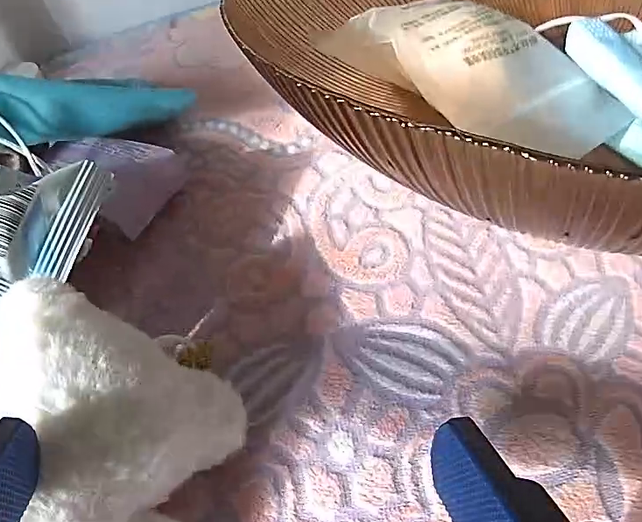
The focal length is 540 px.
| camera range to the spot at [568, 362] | 0.142 m |
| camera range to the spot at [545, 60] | 0.183 m |
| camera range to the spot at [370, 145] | 0.129 m |
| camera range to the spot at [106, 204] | 0.195 m |
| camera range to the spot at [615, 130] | 0.179 m |
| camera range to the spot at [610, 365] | 0.138 m |
